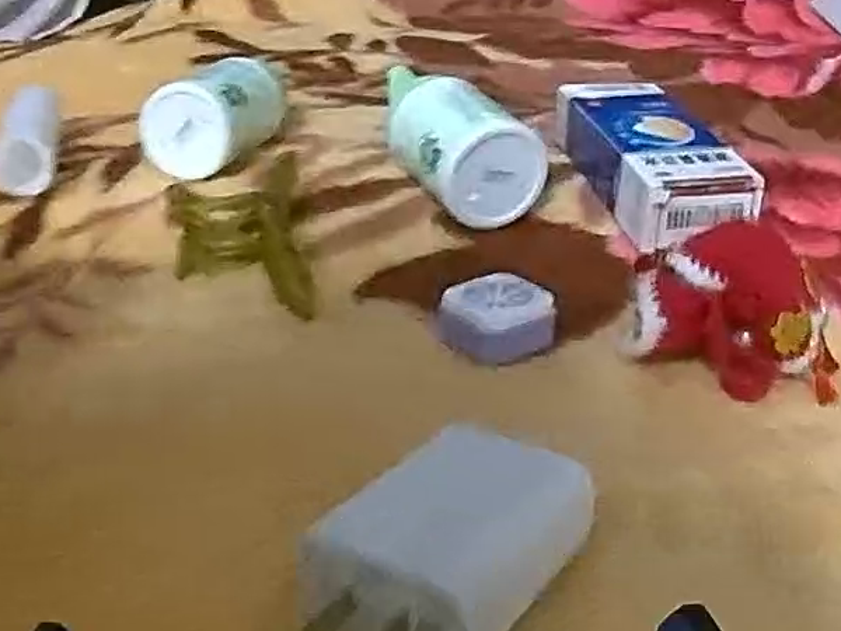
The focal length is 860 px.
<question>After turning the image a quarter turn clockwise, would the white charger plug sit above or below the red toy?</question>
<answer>above</answer>
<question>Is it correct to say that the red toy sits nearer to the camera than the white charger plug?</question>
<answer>no</answer>
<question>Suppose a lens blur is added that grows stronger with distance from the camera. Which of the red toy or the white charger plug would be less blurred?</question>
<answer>the white charger plug</answer>
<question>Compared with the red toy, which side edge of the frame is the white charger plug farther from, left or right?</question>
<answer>right</answer>
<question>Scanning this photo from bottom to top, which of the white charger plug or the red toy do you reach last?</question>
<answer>the red toy</answer>
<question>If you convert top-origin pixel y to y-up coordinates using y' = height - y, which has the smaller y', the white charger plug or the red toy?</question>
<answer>the white charger plug</answer>
